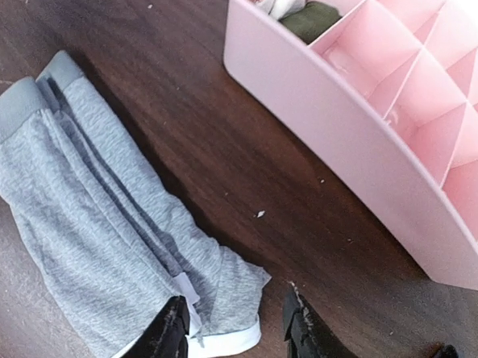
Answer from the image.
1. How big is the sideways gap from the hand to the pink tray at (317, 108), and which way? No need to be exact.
47 mm to the right to line up with the pink tray at (317, 108).
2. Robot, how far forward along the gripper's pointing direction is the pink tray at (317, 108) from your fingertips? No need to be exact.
Around 88 mm forward.
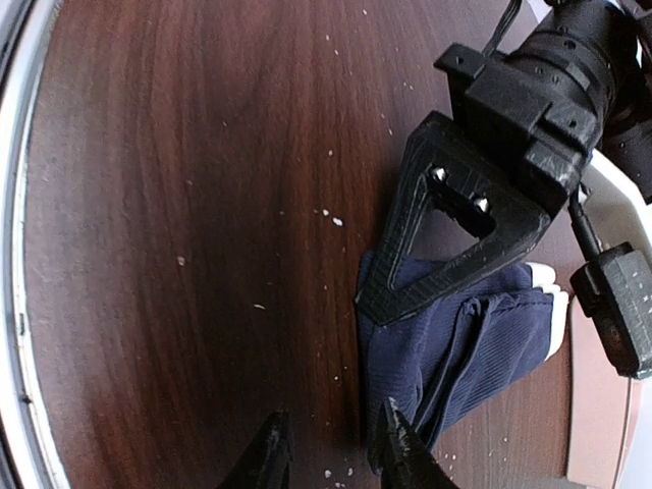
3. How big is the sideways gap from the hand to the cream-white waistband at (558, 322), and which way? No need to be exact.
189 mm to the right to line up with the cream-white waistband at (558, 322).
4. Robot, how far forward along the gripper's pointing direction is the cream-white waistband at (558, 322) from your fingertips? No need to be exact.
Around 132 mm forward.
